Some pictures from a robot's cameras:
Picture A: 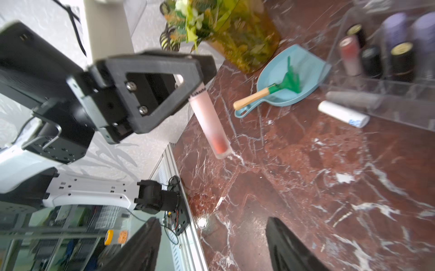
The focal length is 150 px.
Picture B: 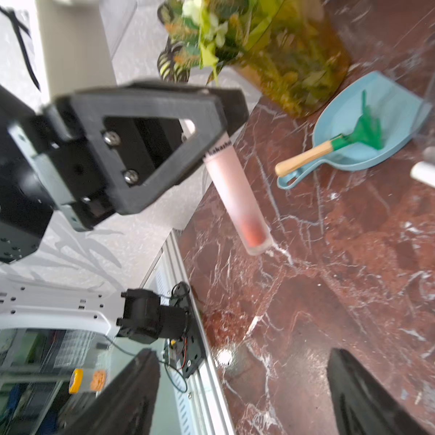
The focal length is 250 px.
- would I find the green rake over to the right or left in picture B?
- right
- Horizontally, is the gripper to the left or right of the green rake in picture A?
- left
